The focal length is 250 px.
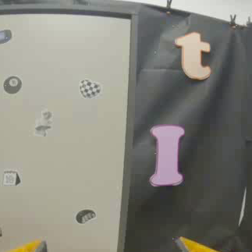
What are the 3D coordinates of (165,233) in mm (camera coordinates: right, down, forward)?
(205, 593, 1118)

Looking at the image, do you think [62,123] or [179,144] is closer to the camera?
[62,123]

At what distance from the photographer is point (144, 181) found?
1.126 metres

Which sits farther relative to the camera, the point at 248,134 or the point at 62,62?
the point at 248,134

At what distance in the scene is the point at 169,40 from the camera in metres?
1.207

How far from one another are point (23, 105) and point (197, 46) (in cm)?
104.2

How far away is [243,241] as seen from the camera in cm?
104.3

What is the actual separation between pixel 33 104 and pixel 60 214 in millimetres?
262

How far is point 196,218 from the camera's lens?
1143 mm

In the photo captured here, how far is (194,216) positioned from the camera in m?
1.144

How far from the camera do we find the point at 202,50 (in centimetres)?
122.7

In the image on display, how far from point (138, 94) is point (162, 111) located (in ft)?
0.479

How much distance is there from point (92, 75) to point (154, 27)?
0.853m

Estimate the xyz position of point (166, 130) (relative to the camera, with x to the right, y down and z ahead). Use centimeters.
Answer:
(18.8, 2.3, 115.8)

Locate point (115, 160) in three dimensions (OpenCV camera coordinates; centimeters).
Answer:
(-2.2, 8.1, 50.5)

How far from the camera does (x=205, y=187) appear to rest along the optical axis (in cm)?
116.6

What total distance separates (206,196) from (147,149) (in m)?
0.414

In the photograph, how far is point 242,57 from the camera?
1212mm

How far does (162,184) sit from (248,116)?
592mm

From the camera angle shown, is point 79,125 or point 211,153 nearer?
point 79,125

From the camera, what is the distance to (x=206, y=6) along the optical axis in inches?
49.63
